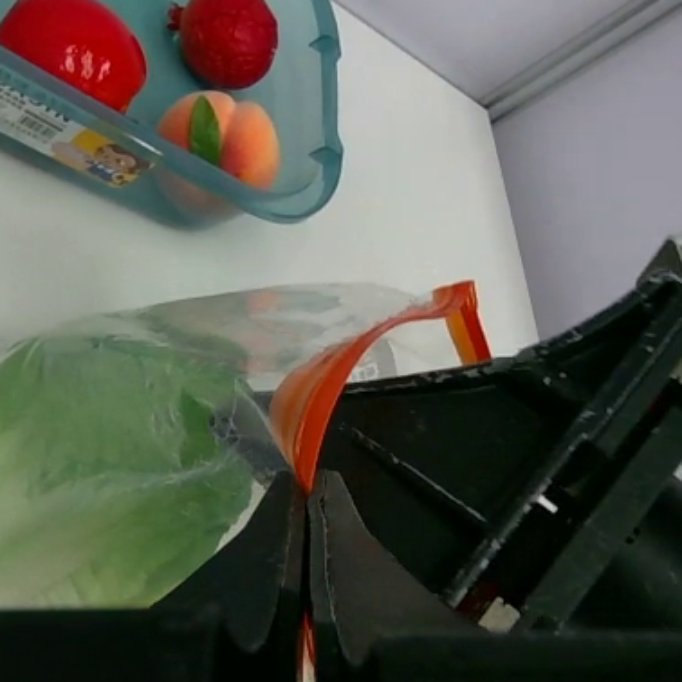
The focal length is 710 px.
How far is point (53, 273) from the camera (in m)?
0.38
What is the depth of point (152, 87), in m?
0.47
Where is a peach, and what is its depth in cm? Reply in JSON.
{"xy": [251, 156], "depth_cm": 40.7}
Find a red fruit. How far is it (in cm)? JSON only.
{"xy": [228, 27], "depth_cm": 45.4}
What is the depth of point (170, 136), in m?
0.41
